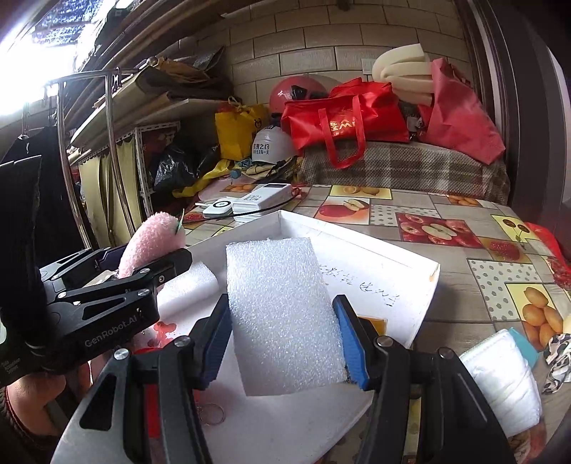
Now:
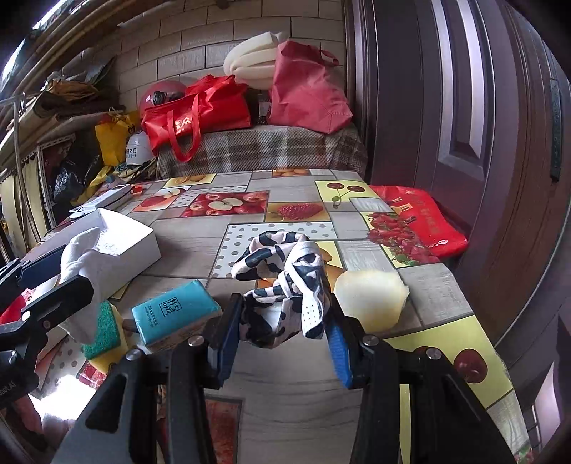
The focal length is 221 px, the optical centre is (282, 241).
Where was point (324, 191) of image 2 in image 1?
[506, 228]
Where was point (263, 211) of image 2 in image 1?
[481, 246]
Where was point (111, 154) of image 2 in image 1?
[234, 147]
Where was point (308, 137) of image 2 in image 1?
[468, 165]
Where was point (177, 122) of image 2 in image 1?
[333, 123]
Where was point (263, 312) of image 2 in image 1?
moved
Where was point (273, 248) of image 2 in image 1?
moved
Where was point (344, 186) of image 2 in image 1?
[515, 225]
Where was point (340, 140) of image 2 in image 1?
[494, 172]
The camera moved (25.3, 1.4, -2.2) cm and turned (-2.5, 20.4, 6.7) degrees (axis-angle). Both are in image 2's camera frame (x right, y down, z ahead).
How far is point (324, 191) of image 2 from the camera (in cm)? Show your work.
Match in image 1: (506, 228)
Lens distortion: too large to triangulate
Estimated depth ≈ 44.5 cm
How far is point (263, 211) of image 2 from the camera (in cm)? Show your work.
Match in image 1: (481, 246)
Lens distortion: too large to triangulate
Estimated depth ≈ 37.6 cm
